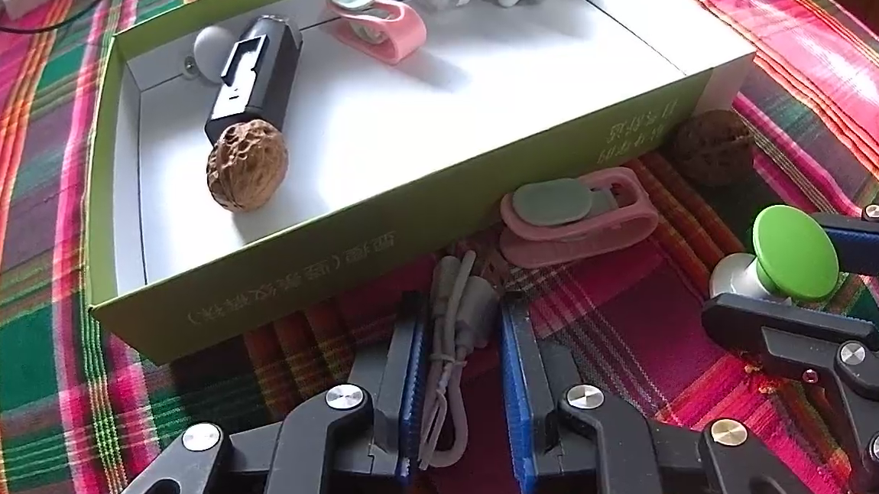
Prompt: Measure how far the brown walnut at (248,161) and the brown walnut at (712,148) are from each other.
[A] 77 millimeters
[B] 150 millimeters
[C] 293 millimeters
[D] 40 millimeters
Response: [B]

